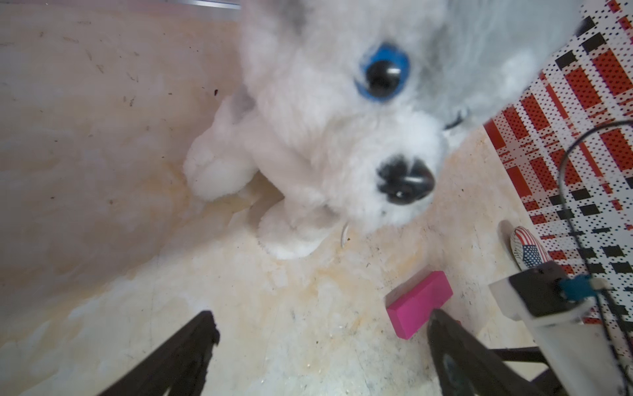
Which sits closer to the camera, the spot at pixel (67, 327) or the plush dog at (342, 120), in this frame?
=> The plush dog at (342, 120).
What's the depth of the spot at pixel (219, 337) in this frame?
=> 17.0 centimetres.
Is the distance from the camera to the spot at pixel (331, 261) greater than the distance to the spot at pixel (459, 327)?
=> Yes.
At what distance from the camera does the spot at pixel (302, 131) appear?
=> 7.8 centimetres.
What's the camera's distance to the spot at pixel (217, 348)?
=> 16.8 centimetres.
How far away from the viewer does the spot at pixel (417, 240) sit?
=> 28.6 centimetres.
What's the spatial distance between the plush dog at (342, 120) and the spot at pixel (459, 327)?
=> 8.2 centimetres.
